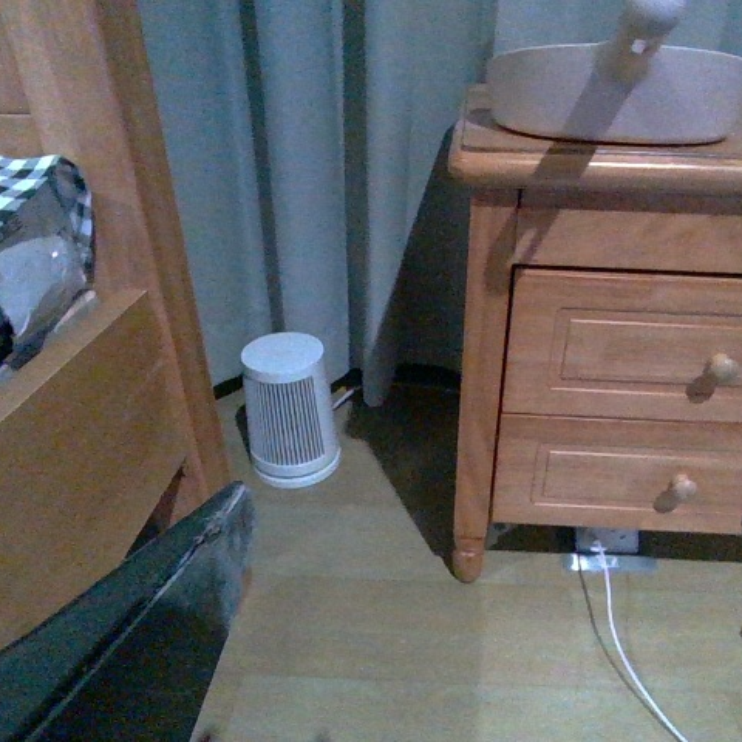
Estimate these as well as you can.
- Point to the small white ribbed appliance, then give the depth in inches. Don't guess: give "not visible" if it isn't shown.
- (291, 408), 32.7 inches
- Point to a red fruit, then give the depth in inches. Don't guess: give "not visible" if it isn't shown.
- not visible
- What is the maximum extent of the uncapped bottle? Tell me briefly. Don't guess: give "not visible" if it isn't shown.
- not visible
